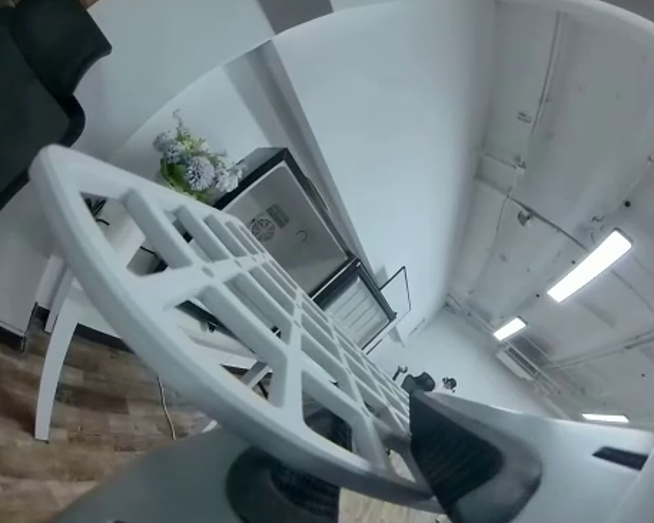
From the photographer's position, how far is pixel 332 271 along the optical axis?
2.368ft

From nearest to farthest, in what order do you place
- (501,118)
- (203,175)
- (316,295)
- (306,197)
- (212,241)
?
(212,241) → (203,175) → (306,197) → (316,295) → (501,118)

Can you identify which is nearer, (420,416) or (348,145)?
(420,416)

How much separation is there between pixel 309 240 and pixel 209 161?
19.63 inches

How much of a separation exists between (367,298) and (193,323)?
0.571m

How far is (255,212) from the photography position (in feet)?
2.410

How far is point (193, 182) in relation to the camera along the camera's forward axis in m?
0.382

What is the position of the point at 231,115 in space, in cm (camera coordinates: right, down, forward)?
(-38.8, -56.3, 77.1)

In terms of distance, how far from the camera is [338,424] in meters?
0.072

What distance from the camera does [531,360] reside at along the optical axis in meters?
2.435

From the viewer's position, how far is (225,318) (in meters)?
0.069

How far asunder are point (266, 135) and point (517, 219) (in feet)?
7.751

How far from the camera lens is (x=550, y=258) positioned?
1.539 meters

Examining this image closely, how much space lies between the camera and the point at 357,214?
1.259 meters

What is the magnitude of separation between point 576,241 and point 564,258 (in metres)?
0.257

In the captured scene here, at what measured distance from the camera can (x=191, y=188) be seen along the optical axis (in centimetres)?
38.8

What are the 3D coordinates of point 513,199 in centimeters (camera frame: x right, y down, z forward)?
(180.9, -69.5, 164.8)

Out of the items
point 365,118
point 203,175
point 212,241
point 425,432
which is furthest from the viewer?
point 365,118

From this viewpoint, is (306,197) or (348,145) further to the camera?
(348,145)

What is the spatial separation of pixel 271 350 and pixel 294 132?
41.37 inches

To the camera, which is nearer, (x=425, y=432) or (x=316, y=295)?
(x=425, y=432)

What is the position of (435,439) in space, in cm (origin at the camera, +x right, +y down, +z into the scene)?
(3.9, 6.8, 5.9)

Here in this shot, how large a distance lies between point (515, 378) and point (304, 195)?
4769 millimetres
